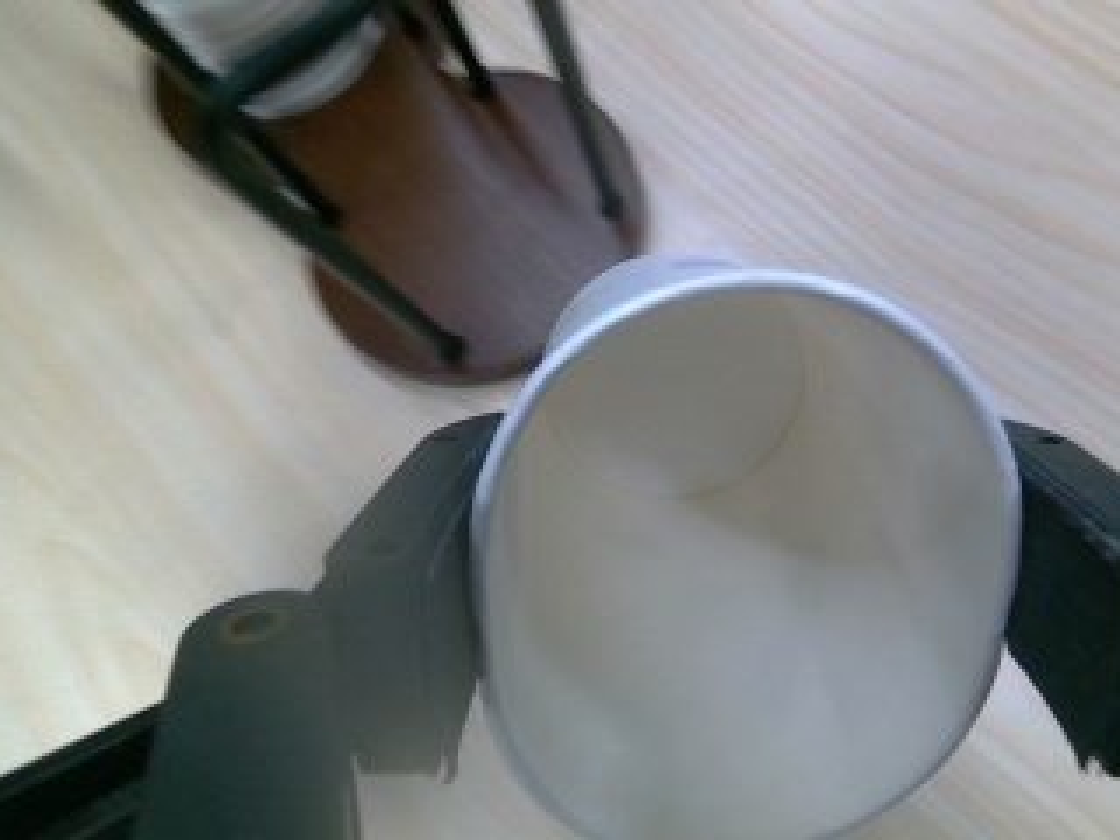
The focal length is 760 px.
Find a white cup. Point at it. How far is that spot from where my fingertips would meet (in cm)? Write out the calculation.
Where the fingertips would meet: at (730, 463), depth ~ 11.2 cm
White cup: at (747, 516), depth ~ 14.8 cm
Ahead = object depth - fingertip depth = 14.8 - 11.2 = 3.6 cm
Right of the fingertips ~ 0.6 cm
Down from the fingertips ~ 1.2 cm
Straight-line distance = sqrt(ahead**2 + right**2 + down**2) = sqrt(3.6**2 + 0.6**2 + 1.2**2) = 3.8 cm
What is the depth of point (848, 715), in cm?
9.4
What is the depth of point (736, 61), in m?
0.251
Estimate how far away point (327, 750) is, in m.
0.050
